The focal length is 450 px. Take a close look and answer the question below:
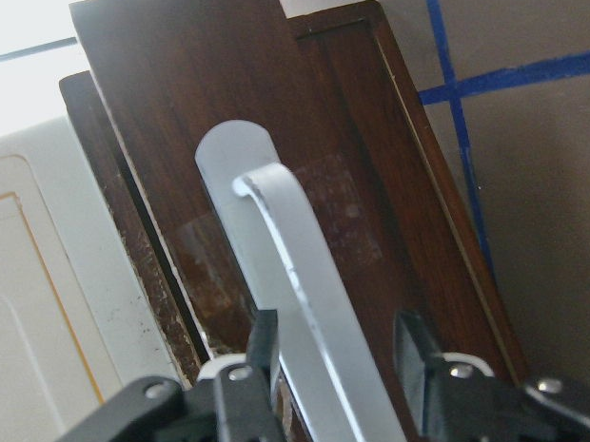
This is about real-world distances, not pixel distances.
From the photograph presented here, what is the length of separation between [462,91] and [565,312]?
0.141 m

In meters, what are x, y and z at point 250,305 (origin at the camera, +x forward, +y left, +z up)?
(0.160, 0.016, -0.030)

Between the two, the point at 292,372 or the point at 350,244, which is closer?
the point at 292,372

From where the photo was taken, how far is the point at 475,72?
24.3 centimetres

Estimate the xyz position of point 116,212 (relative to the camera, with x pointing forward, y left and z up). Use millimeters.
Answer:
(237, 94, 5)

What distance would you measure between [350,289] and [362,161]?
96 millimetres

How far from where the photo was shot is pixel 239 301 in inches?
6.27

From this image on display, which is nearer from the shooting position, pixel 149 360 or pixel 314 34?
pixel 149 360

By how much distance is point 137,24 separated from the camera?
15.6 centimetres

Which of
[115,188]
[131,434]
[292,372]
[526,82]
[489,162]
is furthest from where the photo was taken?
[489,162]

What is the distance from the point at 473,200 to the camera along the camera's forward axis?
283 mm

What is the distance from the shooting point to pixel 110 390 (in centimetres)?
23.3

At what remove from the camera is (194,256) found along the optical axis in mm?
156

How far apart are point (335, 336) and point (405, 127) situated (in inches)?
7.52

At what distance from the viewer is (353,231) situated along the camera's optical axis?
189mm

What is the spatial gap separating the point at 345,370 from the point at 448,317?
0.565 ft

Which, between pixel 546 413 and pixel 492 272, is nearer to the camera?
pixel 546 413

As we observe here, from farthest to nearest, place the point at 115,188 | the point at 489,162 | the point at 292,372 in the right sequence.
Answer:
the point at 489,162 > the point at 115,188 > the point at 292,372

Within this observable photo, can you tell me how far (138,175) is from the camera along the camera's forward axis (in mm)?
153

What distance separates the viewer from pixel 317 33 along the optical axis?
0.278m

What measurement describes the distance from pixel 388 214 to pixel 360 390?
0.527 ft

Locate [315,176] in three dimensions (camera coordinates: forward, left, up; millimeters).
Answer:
(177, -8, 18)

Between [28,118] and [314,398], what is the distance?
0.673 ft
